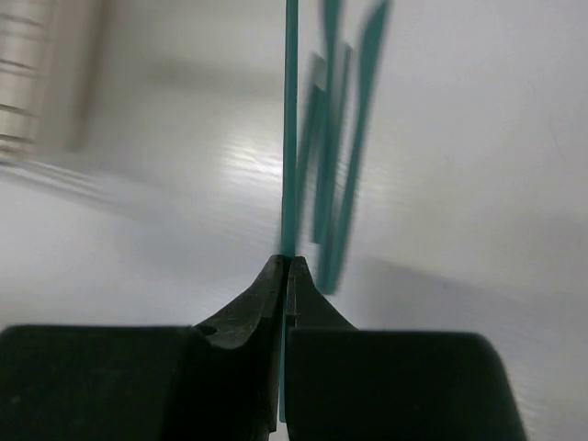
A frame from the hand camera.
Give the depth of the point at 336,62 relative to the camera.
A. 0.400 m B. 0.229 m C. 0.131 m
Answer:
B. 0.229 m
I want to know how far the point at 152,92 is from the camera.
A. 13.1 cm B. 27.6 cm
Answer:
B. 27.6 cm
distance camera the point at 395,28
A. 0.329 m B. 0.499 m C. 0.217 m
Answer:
C. 0.217 m
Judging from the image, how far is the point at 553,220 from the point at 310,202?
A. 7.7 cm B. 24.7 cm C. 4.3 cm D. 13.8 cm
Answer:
D. 13.8 cm
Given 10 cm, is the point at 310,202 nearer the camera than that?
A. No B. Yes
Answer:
A. No
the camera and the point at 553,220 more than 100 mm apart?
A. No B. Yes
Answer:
B. Yes
